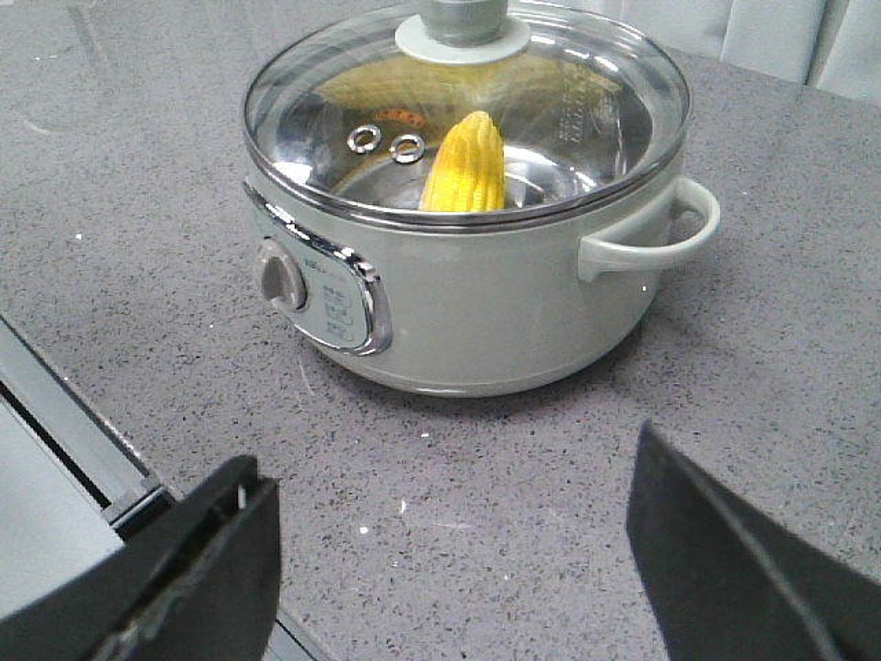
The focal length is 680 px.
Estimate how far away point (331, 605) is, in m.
0.319
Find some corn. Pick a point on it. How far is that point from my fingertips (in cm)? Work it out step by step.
Where the fingertips would meet: at (453, 500), depth ≈ 11.7 cm
Corn: at (464, 164), depth ≈ 40.7 cm
Ahead = object depth - fingertip depth = 40.7 - 11.7 = 29.0 cm
Right of the fingertips ≈ 1.4 cm
Down from the fingertips ≈ -12.2 cm
Straight-line distance = sqrt(ahead^2 + right^2 + down^2) = sqrt(29.0^2 + 1.4^2 + (-12.2)^2) = 31.5 cm
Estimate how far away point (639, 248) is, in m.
0.301
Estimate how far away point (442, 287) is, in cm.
31.2
